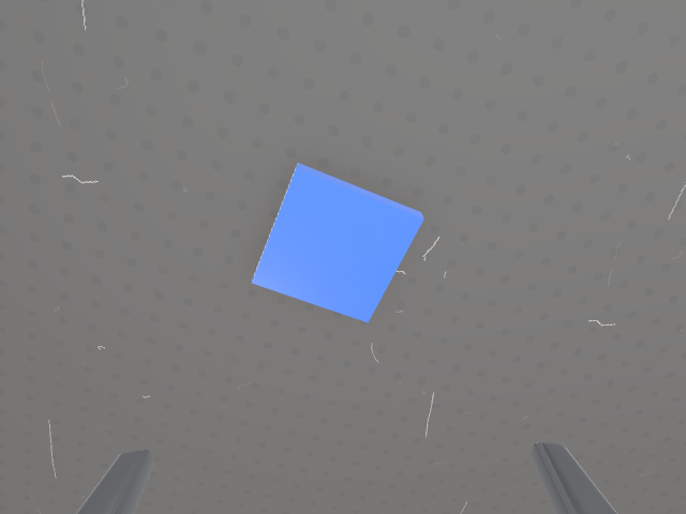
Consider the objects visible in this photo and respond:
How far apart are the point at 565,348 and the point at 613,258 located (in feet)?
0.18

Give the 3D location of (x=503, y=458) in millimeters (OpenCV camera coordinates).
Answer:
(99, 125, 292)

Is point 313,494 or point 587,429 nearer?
point 587,429

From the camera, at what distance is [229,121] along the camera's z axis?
195 mm

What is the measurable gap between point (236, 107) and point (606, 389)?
247 millimetres

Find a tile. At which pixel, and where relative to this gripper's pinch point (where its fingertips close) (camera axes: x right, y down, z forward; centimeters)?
(336, 244), offset (-0.3, -5.4, 9.7)

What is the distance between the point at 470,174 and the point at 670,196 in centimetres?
9.4

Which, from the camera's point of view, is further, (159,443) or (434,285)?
(159,443)

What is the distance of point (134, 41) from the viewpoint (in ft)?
0.59

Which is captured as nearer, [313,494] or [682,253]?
[682,253]

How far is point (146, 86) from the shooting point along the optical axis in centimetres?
18.8

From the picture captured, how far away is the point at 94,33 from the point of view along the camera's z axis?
179 millimetres

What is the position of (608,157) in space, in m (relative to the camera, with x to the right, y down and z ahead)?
(0.116, -0.043, 0.205)

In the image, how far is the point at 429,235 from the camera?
22.0cm

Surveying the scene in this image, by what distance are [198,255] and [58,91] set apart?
8.7cm

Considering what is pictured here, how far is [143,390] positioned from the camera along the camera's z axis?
0.26m

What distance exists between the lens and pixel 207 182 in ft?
0.68

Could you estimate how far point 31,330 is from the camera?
0.24m
